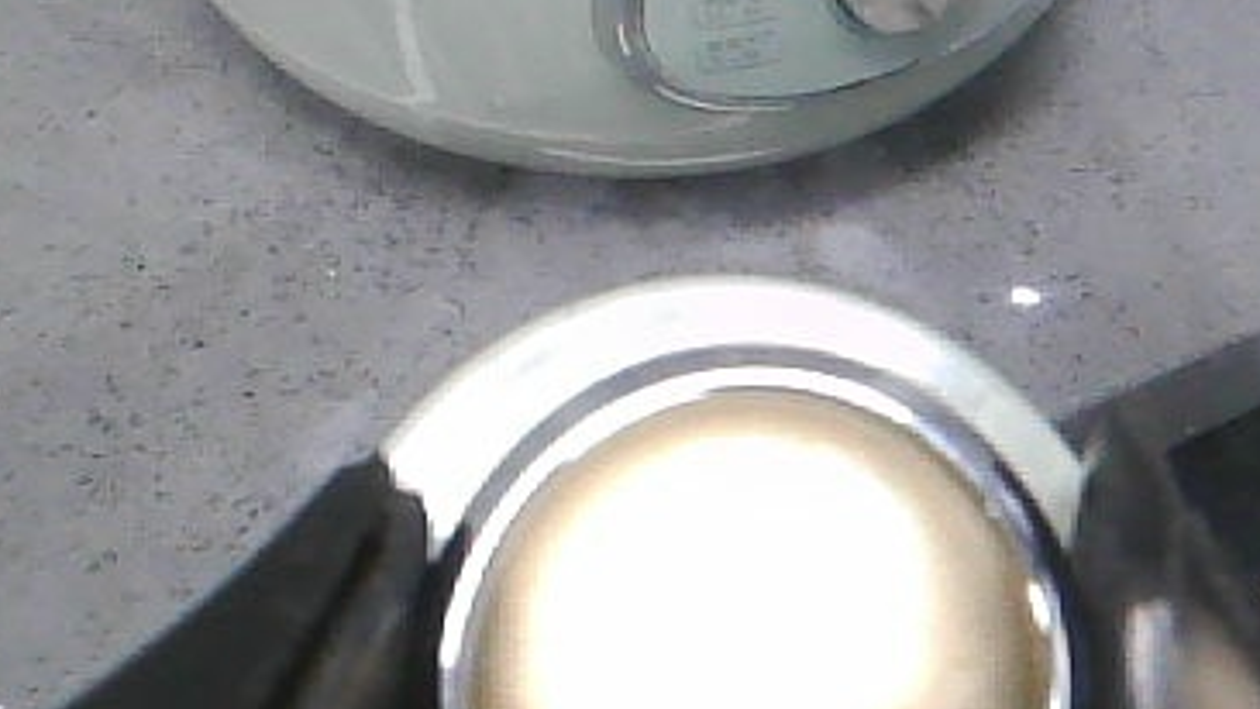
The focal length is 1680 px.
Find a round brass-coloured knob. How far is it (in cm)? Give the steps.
Position in the image: (755, 659)
Edge pixels: (449, 703), (1062, 703)
Size in the image = 1062 − 449 = 613 px
True size ≈ 3.8 cm
Distance = focal length × true size / size in the image = 1680 × 3.8 / 613 = 10.4 cm
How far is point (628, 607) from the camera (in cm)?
10.7
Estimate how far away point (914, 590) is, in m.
0.108
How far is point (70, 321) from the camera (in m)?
0.378
